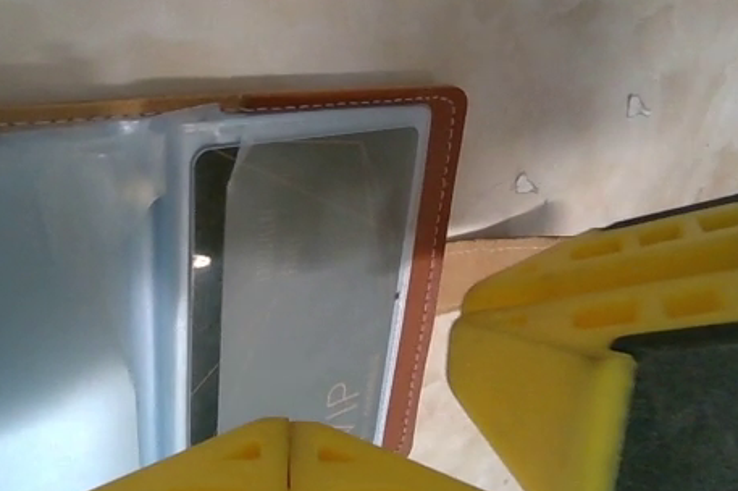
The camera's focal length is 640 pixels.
fingertip distance (the dark grey credit card) ... 4.1 cm
